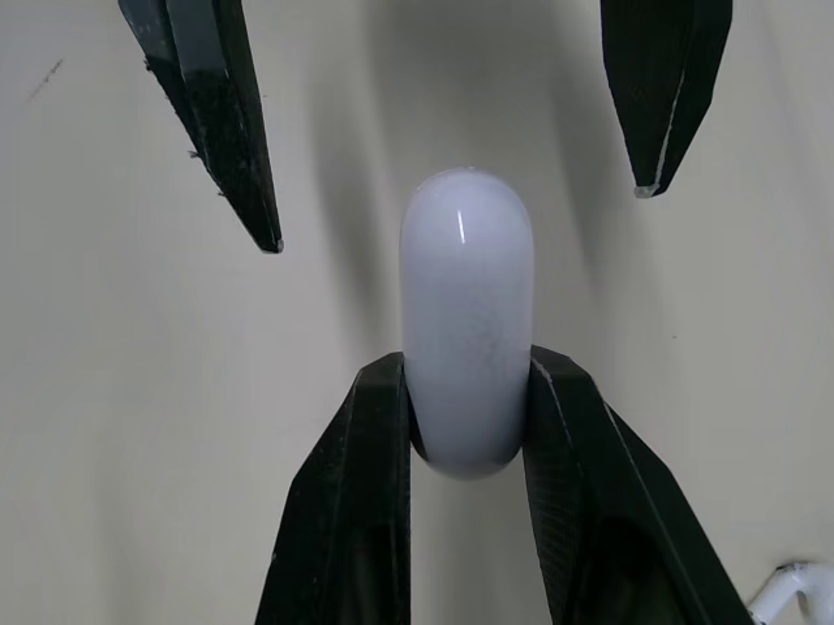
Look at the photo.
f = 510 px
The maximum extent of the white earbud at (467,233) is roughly 5 centimetres.
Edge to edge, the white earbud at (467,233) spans 2 centimetres.
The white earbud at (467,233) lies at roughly 7 centimetres from the camera.
